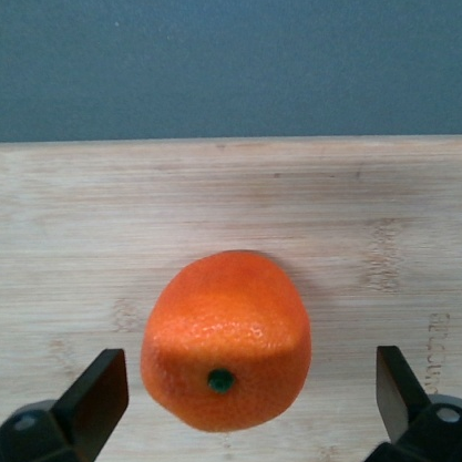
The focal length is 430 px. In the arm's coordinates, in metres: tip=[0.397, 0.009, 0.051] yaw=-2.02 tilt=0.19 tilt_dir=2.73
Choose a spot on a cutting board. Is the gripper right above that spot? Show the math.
Cutting board: at (57, 242)
Spot straight below the gripper: (253, 375)
Error right in the image ≈ -0.091 m
Error up in the image ≈ 0.041 m
Image right, in the arm's axes = (cos(yaw), sin(yaw)) = (cos(-2.02), sin(-2.02)) = (-0.434, -0.901)
Image up, in the arm's axes = (-sin(yaw), cos(yaw)) = (0.901, -0.434)
Move = error right × image right + error up × image up = -0.091 × (-0.434, -0.901) + 0.041 × (0.901, -0.434) = (0.076, 0.064) m
Goal = tip + move = (0.397, 0.009) + (0.076, 0.064) = (0.473, 0.073) m
Length of the move = √(0.076² + 0.064²) = 0.099 m
Lined up (within 0.02 m)? 0.099 ≥ 0.02, so no
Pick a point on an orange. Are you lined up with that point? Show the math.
Orange: at (226, 347)
Spot straight below the gripper: (253, 375)
Error right in the image ≈ -0.008 m
Error up in the image ≈ 0.018 m
Image right, in the arm's axes = (cos(yaw), sin(yaw)) = (cos(-2.02), sin(-2.02)) = (-0.434, -0.901)
Image up, in the arm's axes = (-sin(yaw), cos(yaw)) = (0.901, -0.434)
Move = error right × image right + error up × image up = -0.008 × (-0.434, -0.901) + 0.018 × (0.901, -0.434) = (0.020, -0.001) m
Goal = tip + move = (0.397, 0.009) + (0.020, -0.001) = (0.417, 0.008) m
Length of the move = √(0.020² + (-0.001)²) = 0.02002 m
Lined up (within 0.02 m)? 0.02002 ≥ 0.02, so no
